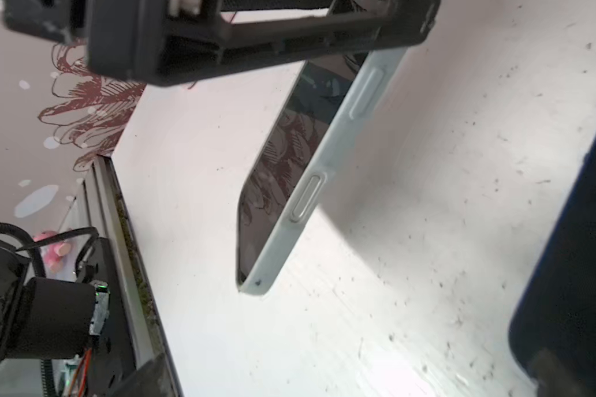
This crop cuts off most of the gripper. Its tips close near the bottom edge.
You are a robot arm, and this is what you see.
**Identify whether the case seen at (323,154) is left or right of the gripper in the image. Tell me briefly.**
Going by the photo, left.

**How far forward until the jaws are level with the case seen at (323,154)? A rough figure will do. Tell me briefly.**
6 cm more.

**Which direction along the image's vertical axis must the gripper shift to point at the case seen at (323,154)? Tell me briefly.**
Nudge it up.

